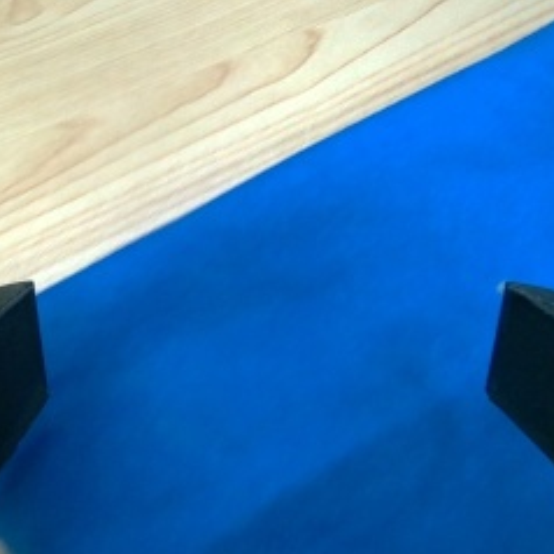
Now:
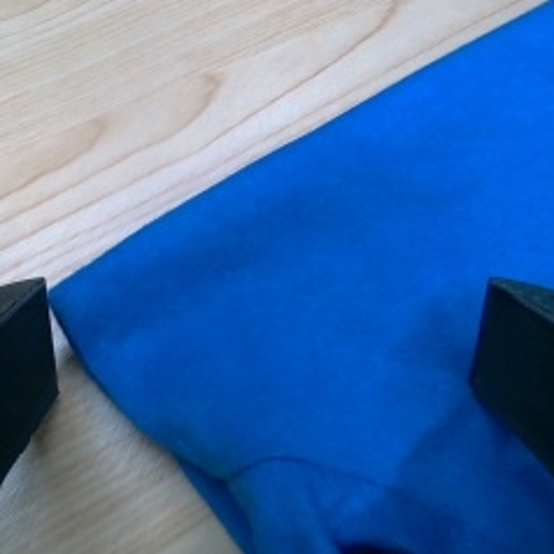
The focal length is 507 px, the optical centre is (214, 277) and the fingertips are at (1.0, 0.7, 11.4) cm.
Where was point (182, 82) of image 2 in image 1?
[289, 36]
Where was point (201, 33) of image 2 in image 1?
out of view
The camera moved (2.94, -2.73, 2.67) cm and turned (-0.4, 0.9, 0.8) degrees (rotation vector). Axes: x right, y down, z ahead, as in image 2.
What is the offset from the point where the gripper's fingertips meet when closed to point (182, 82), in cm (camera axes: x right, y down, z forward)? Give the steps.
Same point in image 1: (289, 36)
Lens distortion: small
Corrected for the turn = (289, 36) rotated by (0.4, -0.9, -0.8) degrees = (278, 31)
Shift in x = 278 - 182 = 96 px
Pixels from centre = 278 - 214 = 64 px
Depth = (focal length * move right - pixels from centre * move ahead) / shift = (507 * 2.94 - 64 * 2.67) / 96 = (1490.58 - 170.88) / 96 = 1319.7 / 96 = 13.7 cm
Right of the camera = (x - centre x) * depth / focal length = (182 - 214) * 13.7 / 507 = -0.9 cm
Down from the camera = (y - centre y) * depth / focal length = (82 - 277) * 13.7 / 507 = -5.3 cm
Offset = (right, down, depth) - fingertips = (-0.9, -5.3, 13.7) - (1.0, 0.7, 11.4) = (-1.9, -6.0, 2.3) cm
Would the fingertips close on that exact spot? no
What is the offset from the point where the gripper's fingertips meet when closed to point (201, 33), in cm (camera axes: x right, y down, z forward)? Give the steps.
Same point in image 1: out of view, so can't triangulate
Depth by eye ≈ 14.7 cm
Right of the camera = (x - centre x) * depth / focal length = (201 - 214) * 14.7 / 507 = -0.4 cm
Down from the camera = (y - centre y) * depth / focal length = (33 - 277) * 14.7 / 507 = -7.1 cm
Offset = (right, down, depth) - fingertips = (-0.4, -7.1, 14.7) - (1.0, 0.7, 11.4) = (-1.4, -7.8, 3.3) cm
Would the fingertips close on that exact spot? no
